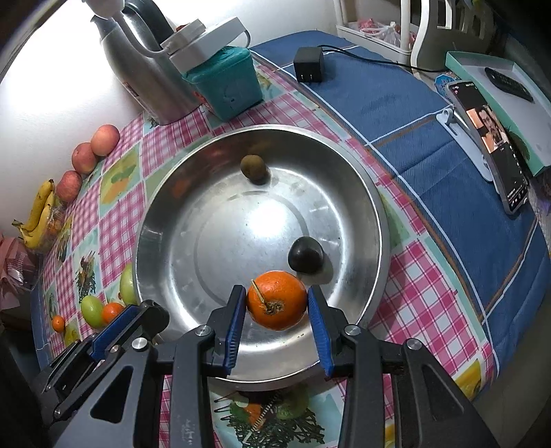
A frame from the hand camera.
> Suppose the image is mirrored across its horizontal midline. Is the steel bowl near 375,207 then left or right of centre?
Right
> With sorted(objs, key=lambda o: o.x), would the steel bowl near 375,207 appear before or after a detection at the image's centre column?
After
